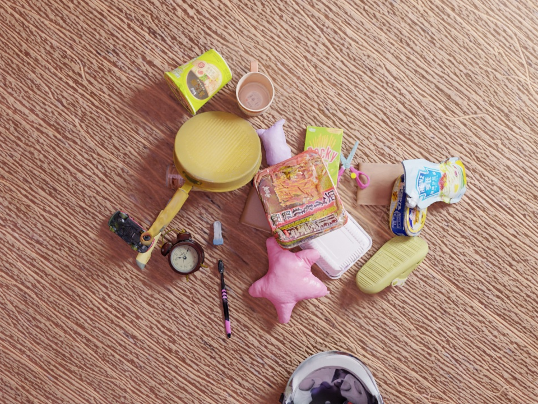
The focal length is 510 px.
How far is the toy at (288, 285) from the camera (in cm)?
118.2
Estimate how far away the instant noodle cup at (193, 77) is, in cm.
114.8
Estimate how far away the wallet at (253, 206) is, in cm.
119.8
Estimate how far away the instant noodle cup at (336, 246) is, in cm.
119.4
